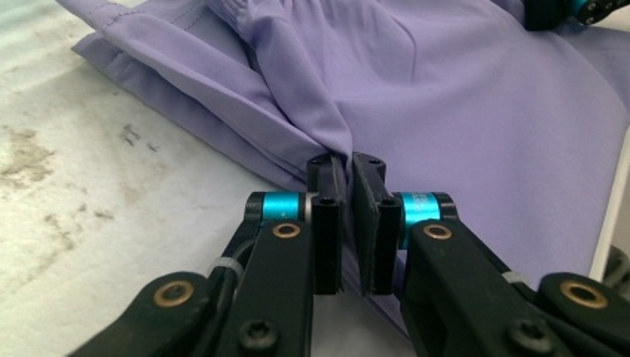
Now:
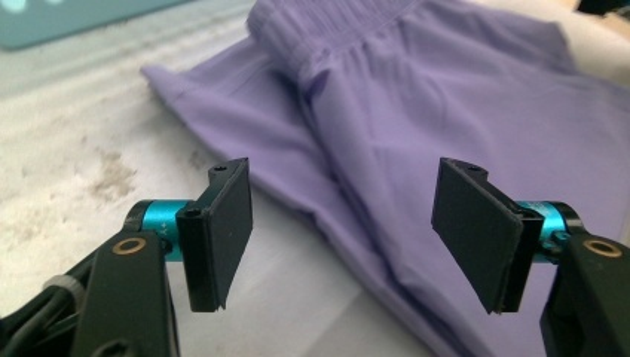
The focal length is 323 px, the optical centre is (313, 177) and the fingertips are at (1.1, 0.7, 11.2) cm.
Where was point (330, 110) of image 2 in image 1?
[278, 66]
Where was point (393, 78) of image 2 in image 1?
[356, 24]
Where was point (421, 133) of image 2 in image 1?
[389, 87]
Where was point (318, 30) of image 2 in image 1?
out of view
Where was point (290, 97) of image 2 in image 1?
[240, 45]
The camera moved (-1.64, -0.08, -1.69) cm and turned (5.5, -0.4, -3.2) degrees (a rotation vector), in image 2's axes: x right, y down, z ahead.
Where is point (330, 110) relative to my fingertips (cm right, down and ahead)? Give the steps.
Match in image 1: (278, 66)
Lens distortion: small
Without the rotation = (278, 66) rotated by (-5.5, 0.4, 3.2) degrees = (286, 98)
Shift in x = 286 - 330 = -44 px
Pixels from centre = 286 - 313 = -27 px
Depth = (focal length × move right - pixels from centre × move ahead) / shift = (323 × (-1.64) - (-27) × (-1.69)) / (-44) = (-529.72 - 45.63) / (-44) = -575.35 / (-44) = 13.1 cm
Right of the camera = (x - centre x) × depth / focal length = (330 - 313) × 13.1 / 323 = 0.7 cm
Down from the camera = (y - centre y) × depth / focal length = (110 - 177) × 13.1 / 323 = -2.7 cm
From the fingertips = (right, down, depth) - fingertips = (0.7, -2.7, 13.1) - (1.1, 0.7, 11.2) = (-0.4, -3.4, 1.9) cm
Is that point where the fingertips would close? no
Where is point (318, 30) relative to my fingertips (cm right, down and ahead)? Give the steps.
Match in image 1: out of view, so can't triangulate
Depth by eye ≈ 15.5 cm
Right of the camera = (x - centre x) × depth / focal length = (318 - 313) × 15.5 / 323 = 0.2 cm
Down from the camera = (y - centre y) × depth / focal length = (30 - 177) × 15.5 / 323 = -7.1 cm
From the fingertips = (right, down, depth) - fingertips = (0.2, -7.1, 15.5) - (1.1, 0.7, 11.2) = (-0.9, -7.8, 4.3) cm
Is that point where the fingertips would close? no
